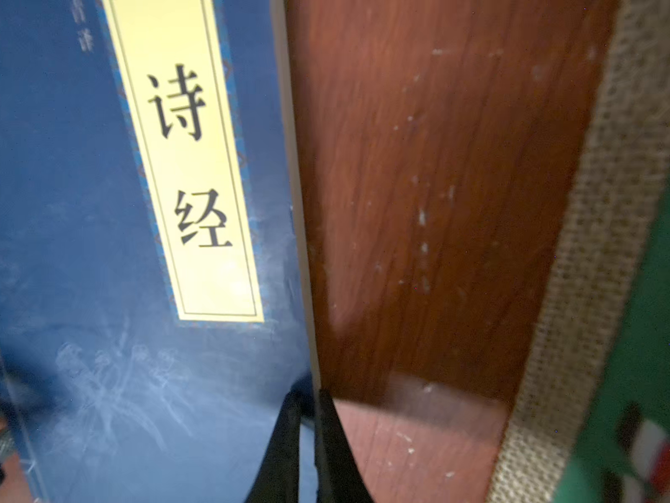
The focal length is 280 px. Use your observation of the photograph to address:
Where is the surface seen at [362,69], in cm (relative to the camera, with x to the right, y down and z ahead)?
(0.6, -4.2, 7.0)

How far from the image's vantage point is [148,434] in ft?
0.356

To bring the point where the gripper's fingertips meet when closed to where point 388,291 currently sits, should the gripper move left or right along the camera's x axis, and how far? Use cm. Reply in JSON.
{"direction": "right", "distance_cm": 2.3}

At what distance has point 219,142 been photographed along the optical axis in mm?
72

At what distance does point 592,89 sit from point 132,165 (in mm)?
116

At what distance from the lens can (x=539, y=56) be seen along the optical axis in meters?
0.065

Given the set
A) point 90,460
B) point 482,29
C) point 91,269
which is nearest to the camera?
point 482,29

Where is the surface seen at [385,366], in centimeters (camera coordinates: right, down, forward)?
(1.6, 3.5, 9.3)

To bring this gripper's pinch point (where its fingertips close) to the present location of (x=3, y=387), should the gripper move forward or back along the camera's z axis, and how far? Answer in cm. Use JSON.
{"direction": "forward", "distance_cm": 2.2}

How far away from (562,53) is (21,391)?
21.8cm

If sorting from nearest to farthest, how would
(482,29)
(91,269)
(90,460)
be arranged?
1. (482,29)
2. (91,269)
3. (90,460)

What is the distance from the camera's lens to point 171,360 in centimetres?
9.5

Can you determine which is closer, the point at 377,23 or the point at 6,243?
the point at 377,23

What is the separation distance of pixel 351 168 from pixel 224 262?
0.146 ft

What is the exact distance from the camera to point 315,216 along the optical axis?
82 millimetres

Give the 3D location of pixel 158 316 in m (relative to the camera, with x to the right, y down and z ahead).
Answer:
(-0.060, 0.020, 0.091)

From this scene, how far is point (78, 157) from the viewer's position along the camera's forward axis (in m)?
0.080

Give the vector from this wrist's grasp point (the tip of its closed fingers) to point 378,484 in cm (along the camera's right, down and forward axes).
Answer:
(2.3, 3.2, 1.3)

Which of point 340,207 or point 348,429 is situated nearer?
point 340,207

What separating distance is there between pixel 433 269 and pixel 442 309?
12 millimetres

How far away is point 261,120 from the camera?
69 millimetres

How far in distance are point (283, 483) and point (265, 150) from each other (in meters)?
0.072

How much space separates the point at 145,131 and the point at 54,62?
3.2cm

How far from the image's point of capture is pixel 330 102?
0.239 feet

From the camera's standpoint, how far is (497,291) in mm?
81

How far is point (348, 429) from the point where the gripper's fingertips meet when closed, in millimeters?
17
